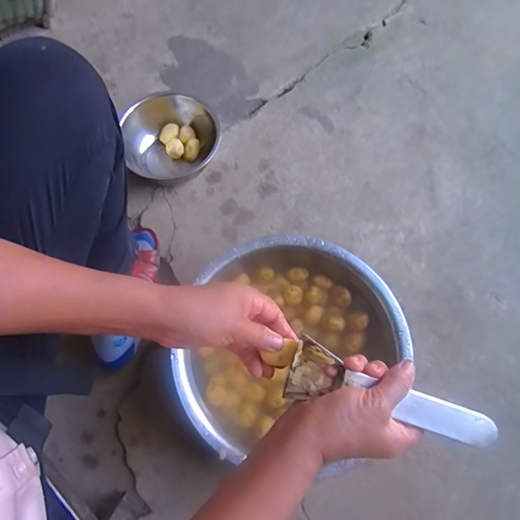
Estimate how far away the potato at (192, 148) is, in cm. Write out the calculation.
Edge pixels: (193, 138), (190, 162)
True size ≈ 4.7 cm
Apparent size = √((193 − 190)² + (162 − 138)²) = 24 px
Focal length ≈ 410 px
Depth = focal length × true size / apparent size = 410 × 4.7 / 24 = 80.3 cm
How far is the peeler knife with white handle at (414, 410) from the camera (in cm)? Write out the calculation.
Edge pixels: (290, 365), (498, 432)
True size ≈ 19.6 cm
Apparent size = √((498 − 290)² + (432 − 365)²) = 219 px
Depth = focal length × true size / apparent size = 410 × 19.6 / 219 = 36.7 cm
